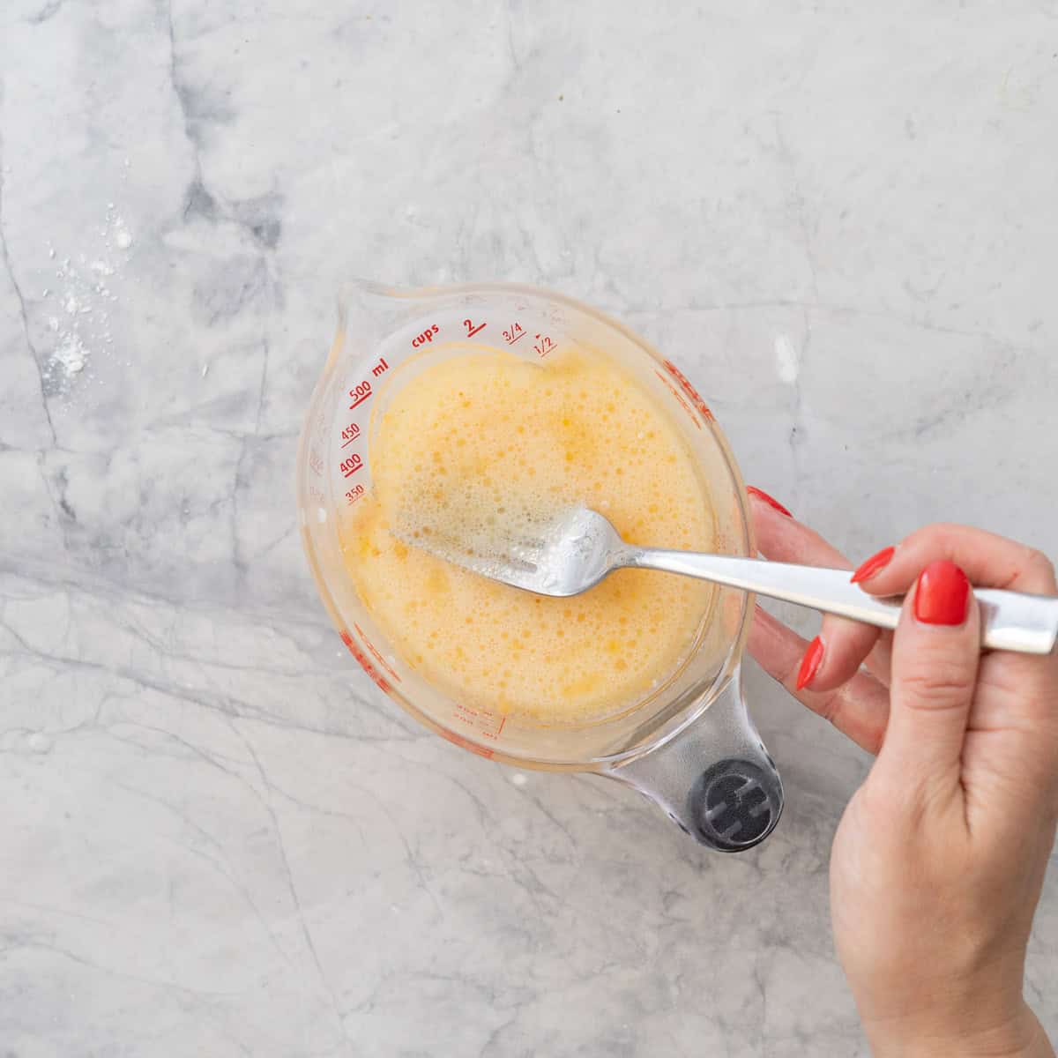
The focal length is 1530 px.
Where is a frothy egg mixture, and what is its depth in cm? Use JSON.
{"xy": [507, 483], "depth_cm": 37.9}
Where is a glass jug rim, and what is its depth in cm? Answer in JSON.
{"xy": [716, 434], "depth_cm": 37.8}
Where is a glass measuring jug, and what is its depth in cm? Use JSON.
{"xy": [623, 744], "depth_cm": 38.7}
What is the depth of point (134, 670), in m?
0.423
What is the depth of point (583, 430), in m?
0.383
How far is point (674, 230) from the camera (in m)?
0.420
